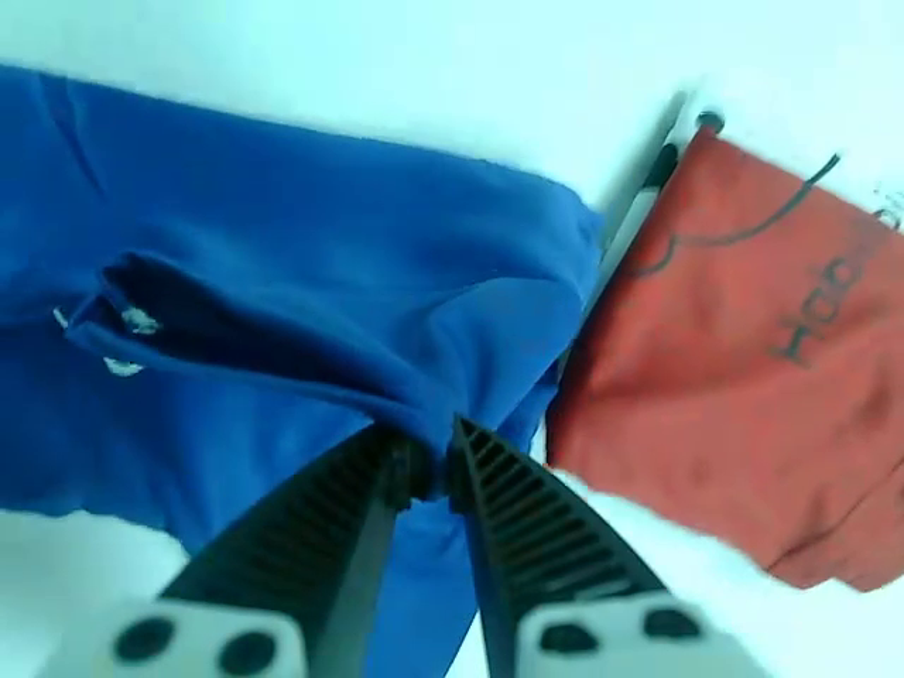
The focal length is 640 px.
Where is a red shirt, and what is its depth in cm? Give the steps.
Location: (735, 367)
Edges: (703, 533), (862, 209)
Apparent size = sqrt((862 - 703)^2 + (533 - 209)^2) = 361 px
True size ≈ 13.8 cm
Distance = focal length * true size / apparent size = 640 * 13.8 / 361 = 24.5 cm
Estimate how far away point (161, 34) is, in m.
0.247
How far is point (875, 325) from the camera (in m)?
0.236
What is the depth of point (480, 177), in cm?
23.7
